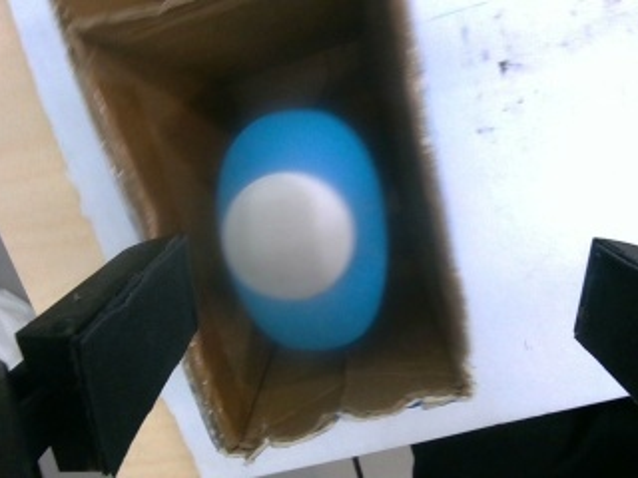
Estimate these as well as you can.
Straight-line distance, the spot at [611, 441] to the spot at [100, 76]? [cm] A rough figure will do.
56 cm.

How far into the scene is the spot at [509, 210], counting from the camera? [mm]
291 mm.

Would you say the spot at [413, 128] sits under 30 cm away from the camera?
Yes.

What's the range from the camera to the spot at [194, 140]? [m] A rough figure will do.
0.20 m.

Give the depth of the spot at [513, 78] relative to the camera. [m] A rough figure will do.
0.27 m.

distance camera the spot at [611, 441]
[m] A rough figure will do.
0.44 m.

